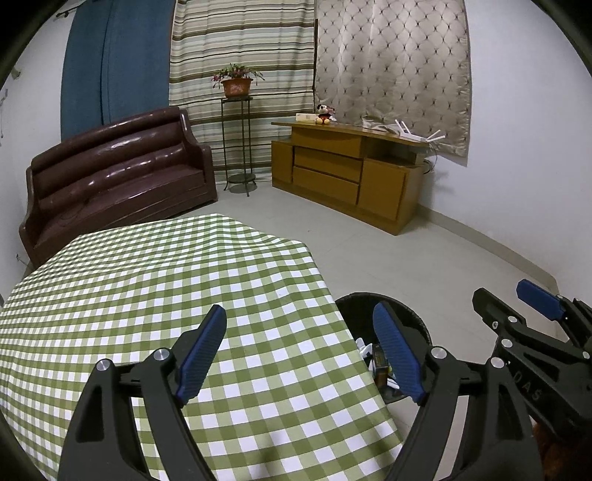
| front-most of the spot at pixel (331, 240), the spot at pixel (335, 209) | the spot at pixel (331, 240) |
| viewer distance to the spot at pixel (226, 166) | 6.2 feet |
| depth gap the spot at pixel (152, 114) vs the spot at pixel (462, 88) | 1.6 feet |
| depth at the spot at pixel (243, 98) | 4.8 feet |
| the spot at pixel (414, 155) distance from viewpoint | 4.2 feet |
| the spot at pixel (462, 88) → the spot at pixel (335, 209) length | 4.3 feet |
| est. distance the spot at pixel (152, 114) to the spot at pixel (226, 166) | 2.9 feet |
